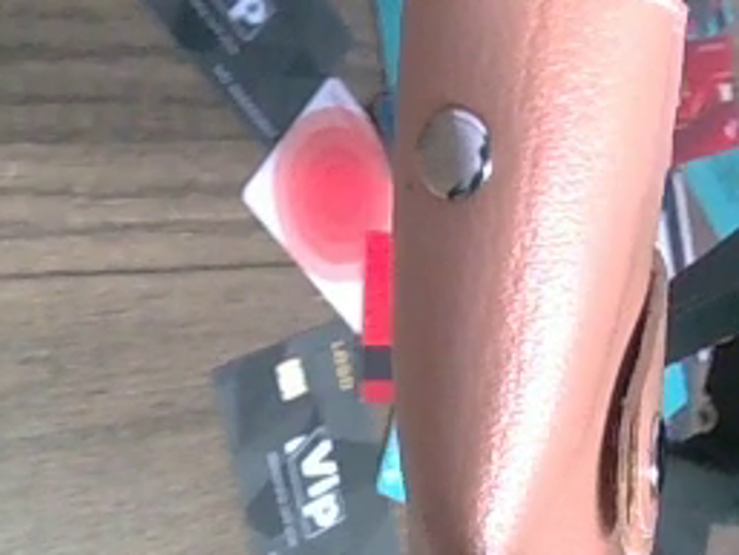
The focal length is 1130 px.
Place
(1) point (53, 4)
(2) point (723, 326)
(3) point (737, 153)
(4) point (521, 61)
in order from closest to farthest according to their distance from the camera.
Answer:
(4) point (521, 61), (2) point (723, 326), (1) point (53, 4), (3) point (737, 153)

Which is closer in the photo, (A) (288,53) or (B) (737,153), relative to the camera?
(A) (288,53)

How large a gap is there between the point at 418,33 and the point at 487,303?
0.067 feet

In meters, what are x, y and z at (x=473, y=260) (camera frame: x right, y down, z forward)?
(0.008, -0.001, 0.081)

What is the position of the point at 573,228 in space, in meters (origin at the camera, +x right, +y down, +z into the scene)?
(0.015, -0.004, 0.081)

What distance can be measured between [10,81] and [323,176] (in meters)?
0.101

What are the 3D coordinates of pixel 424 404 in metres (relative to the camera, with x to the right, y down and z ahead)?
(0.004, 0.009, 0.085)

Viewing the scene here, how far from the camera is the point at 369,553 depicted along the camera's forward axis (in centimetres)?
35.5

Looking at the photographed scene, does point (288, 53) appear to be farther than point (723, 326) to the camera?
Yes

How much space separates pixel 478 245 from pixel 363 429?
0.278 meters

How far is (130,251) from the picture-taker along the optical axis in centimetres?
29.9

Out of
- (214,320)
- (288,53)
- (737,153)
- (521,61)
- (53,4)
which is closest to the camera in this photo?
(521,61)

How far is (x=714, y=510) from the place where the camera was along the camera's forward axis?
22.2 centimetres

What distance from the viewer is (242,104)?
0.326 m

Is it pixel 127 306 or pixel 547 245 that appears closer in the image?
pixel 547 245

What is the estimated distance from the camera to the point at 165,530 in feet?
0.997

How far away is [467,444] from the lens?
83 millimetres

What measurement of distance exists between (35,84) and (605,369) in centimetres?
22.6

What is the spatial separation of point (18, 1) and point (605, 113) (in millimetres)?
231

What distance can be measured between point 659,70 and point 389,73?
28.9 centimetres

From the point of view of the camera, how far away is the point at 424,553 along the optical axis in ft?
0.288

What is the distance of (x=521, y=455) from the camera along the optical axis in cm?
8.3

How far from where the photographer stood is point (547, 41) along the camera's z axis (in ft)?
0.256
